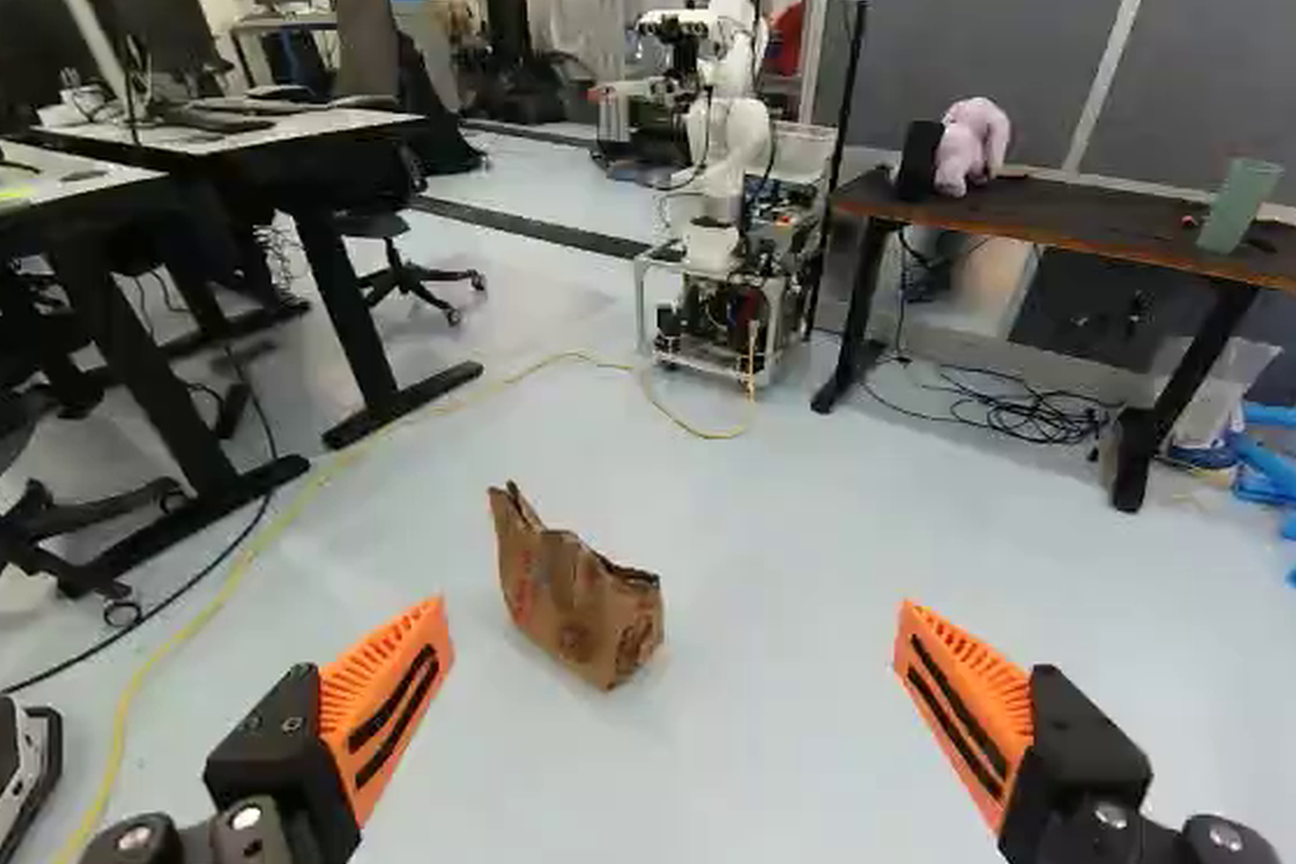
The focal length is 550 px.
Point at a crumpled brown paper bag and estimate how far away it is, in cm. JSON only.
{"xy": [579, 605], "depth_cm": 101.2}
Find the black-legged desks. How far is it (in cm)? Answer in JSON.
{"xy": [324, 131], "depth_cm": 116.5}
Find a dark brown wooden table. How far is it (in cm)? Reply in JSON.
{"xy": [1048, 214], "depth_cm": 137.5}
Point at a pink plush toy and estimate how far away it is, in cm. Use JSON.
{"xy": [972, 140], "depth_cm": 145.0}
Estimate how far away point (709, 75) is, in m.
1.348
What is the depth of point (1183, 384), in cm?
140.3
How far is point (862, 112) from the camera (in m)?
1.883
